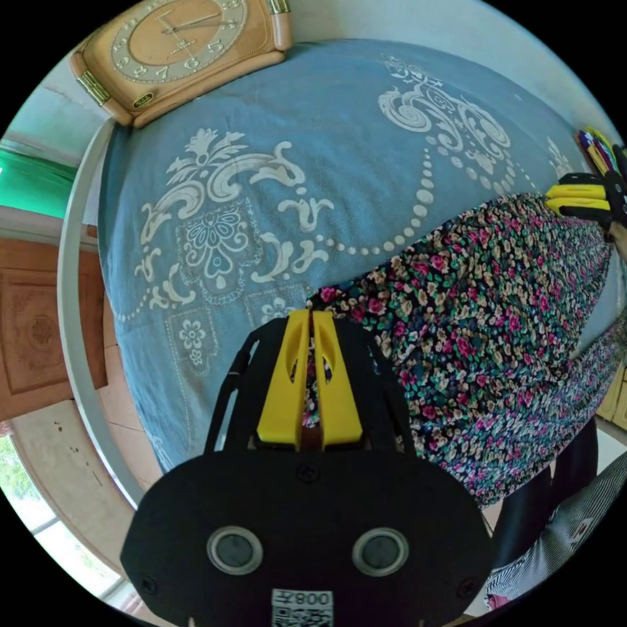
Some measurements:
Which object lies further away from the lens, the surface at column 412, row 310 or the surface at column 175, row 287?
The surface at column 175, row 287.

What is the distance between the camera and the surface at column 246, row 216, in cm?
20.0 centimeters.

Quick check: how far is the surface at column 172, row 387 from the surface at column 246, row 216, in cm?
23.2 centimeters.

Estimate, in the real 3D scene, the distance from the surface at column 412, row 310 to the surface at column 175, row 287. [cm]
25.9 centimeters.

Pick the nearer of the surface at column 433, row 214 and the surface at column 157, row 209.
The surface at column 433, row 214.

Guess how far the surface at column 172, row 387 is from the lens. [cm]
21.5 centimeters.

What distance separates the surface at column 380, row 264 from the camera, in cm?
18.8 centimeters.

how far away is the surface at column 157, row 209 from the surface at column 433, row 214
[cm]
35.0 centimeters.

